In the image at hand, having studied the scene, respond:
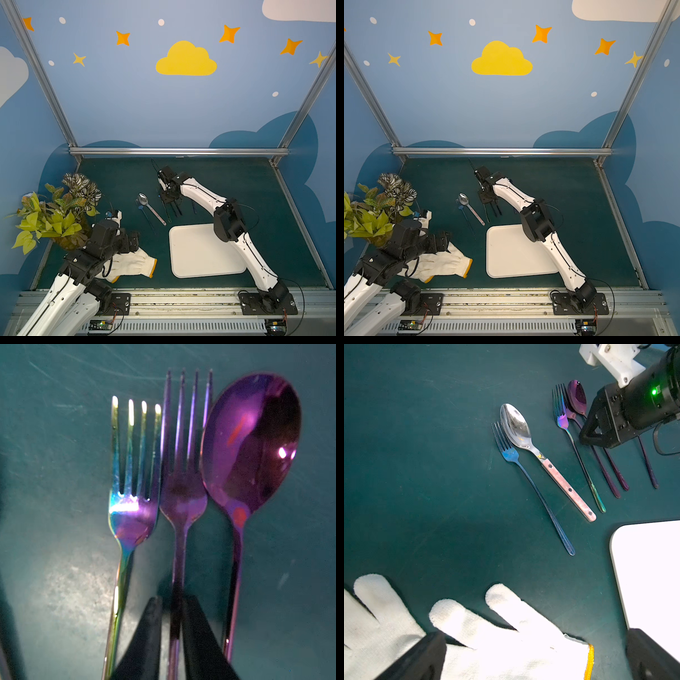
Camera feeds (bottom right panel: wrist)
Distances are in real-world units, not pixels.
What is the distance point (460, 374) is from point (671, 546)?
434 mm

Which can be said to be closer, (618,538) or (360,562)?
(360,562)

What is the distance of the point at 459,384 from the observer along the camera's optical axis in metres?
0.318

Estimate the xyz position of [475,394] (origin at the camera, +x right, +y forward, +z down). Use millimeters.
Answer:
(-55, 317, -173)

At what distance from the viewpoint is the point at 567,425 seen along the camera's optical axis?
32.3cm

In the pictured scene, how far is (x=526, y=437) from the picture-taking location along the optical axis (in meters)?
0.291

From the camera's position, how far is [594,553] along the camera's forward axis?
261 millimetres

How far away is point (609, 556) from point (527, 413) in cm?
25.4

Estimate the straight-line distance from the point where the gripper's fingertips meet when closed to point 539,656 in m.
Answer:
0.153

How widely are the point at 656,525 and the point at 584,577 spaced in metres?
0.162

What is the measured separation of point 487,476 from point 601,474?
0.189 m

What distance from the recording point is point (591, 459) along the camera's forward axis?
31.2 centimetres

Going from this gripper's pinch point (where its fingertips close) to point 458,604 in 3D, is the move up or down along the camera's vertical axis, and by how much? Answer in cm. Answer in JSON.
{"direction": "down", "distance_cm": 4.3}

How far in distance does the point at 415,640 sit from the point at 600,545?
0.249 m

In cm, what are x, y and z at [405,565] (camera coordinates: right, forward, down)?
(-11.8, 22.7, 5.8)

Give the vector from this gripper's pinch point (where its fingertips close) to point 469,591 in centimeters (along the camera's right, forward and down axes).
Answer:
(-6.1, 13.5, 3.3)

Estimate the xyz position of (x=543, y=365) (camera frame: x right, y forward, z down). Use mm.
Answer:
(61, 362, -255)

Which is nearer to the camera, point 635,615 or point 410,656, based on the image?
point 410,656

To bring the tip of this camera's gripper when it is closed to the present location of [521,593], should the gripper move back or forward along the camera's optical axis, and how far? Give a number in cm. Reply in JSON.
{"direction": "forward", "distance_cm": 14.1}

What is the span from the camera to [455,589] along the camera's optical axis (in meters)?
0.225

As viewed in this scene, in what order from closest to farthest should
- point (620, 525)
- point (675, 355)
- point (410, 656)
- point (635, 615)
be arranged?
point (410, 656)
point (675, 355)
point (635, 615)
point (620, 525)

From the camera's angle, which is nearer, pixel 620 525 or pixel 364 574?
pixel 364 574

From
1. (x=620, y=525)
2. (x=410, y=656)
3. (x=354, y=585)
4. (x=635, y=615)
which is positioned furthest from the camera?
(x=620, y=525)

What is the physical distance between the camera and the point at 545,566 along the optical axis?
0.246m

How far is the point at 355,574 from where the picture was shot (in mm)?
219

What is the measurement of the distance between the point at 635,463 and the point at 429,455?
0.342m

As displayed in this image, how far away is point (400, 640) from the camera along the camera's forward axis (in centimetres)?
19.9
